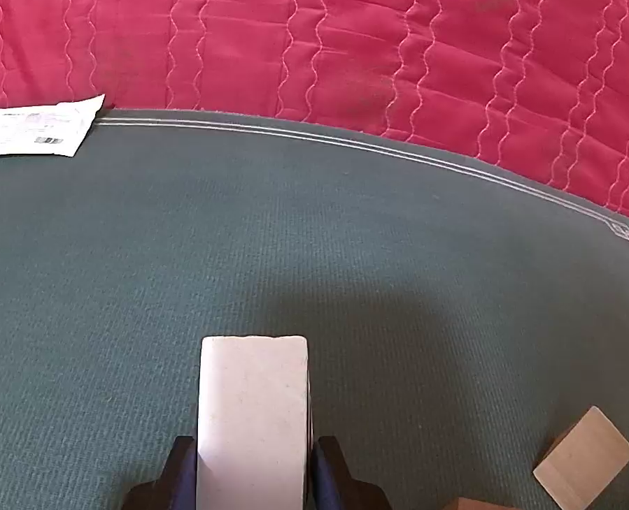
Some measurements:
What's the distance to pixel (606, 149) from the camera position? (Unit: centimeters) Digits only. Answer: 41.0
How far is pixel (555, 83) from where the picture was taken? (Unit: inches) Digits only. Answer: 14.7
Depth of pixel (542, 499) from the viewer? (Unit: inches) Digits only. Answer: 5.3
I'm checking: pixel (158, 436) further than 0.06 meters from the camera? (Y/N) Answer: Y
